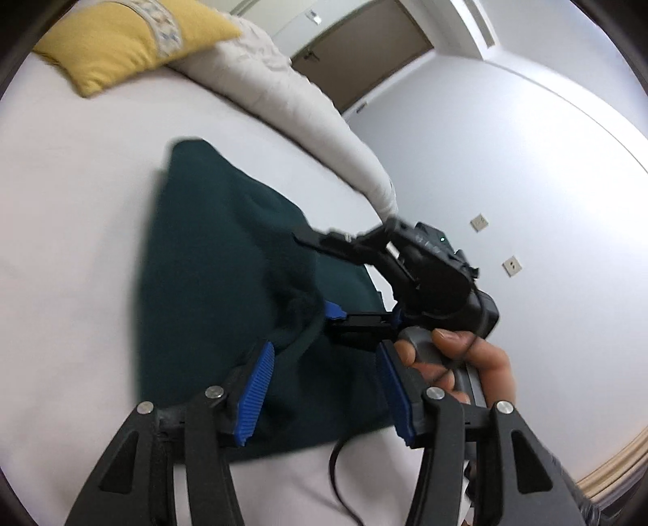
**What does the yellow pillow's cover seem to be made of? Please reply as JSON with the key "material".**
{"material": "fabric"}

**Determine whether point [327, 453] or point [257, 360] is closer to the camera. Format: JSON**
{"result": "point [257, 360]"}

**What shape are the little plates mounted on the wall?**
They are square.

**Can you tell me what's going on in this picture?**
A wide-angle view shows a hand holding a black gripper device over a dark green piece of fabric on a white bed, with a second gripper's jaws in the foreground and a yellow pillow at the top left.

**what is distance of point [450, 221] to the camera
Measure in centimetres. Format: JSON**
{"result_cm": 128.8}

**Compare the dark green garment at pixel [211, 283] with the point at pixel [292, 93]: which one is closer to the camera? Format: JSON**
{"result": "dark green garment"}

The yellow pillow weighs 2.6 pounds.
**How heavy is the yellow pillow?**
The yellow pillow weighs 2.6 pounds.

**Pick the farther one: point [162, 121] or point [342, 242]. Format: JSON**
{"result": "point [162, 121]"}

